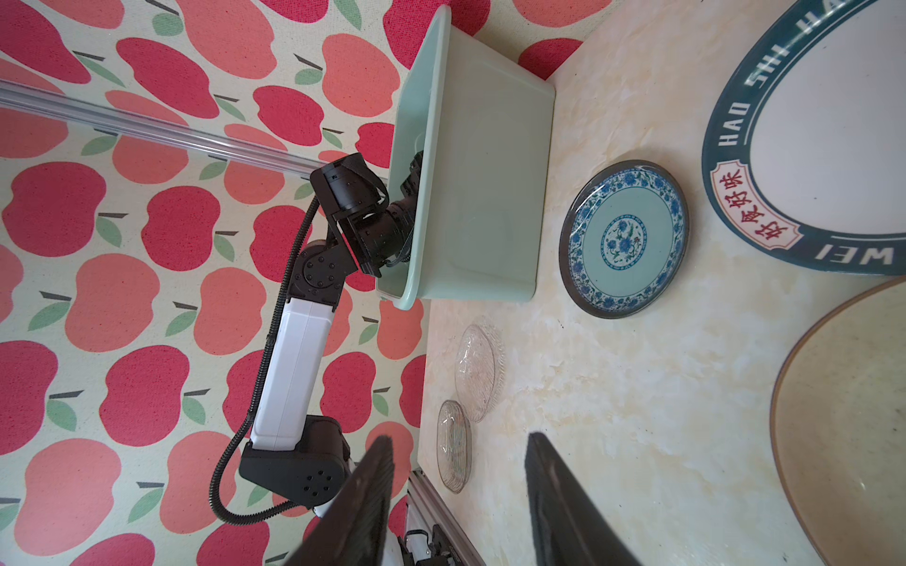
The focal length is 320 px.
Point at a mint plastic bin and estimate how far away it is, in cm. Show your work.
Location: (476, 107)
Edge pixels: (454, 298), (482, 44)
Span in the image = sqrt((482 - 454)^2 + (298 - 44)^2) = 256 px
True span ≈ 30.9 cm
Distance from the camera = focal length * true span / span in the image = 320 * 30.9 / 256 = 38.6 cm
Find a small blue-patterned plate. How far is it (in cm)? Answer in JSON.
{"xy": [624, 234], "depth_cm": 32.7}
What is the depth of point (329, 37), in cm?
49.5
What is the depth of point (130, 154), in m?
0.694
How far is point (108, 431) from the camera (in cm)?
62.7
